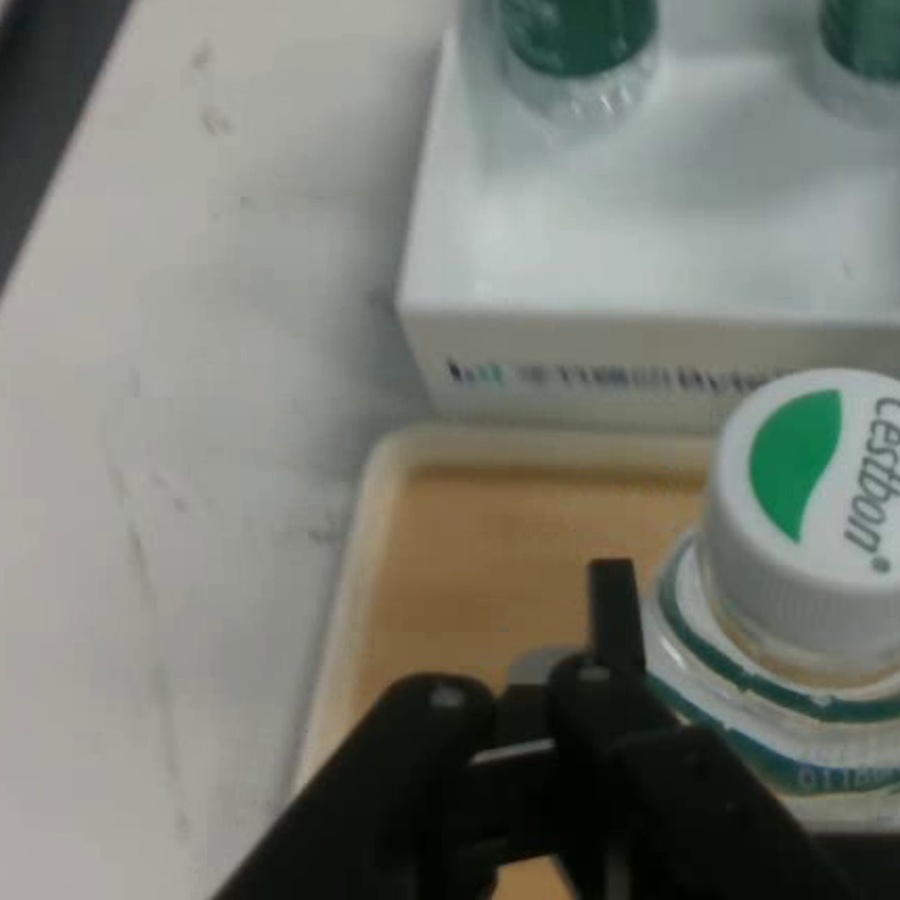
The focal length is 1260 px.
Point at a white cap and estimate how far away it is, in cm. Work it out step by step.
Location: (842, 522)
Edges: (822, 654), (866, 372)
Size in the image = √((866 - 822)² + (654 - 372)²) = 285 px
True size ≈ 3.6 cm
Depth = focal length · true size / size in the image = 1260 · 3.6 / 285 = 15.9 cm
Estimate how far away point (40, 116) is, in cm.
82.5
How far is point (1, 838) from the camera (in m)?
0.408
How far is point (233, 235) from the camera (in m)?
0.509
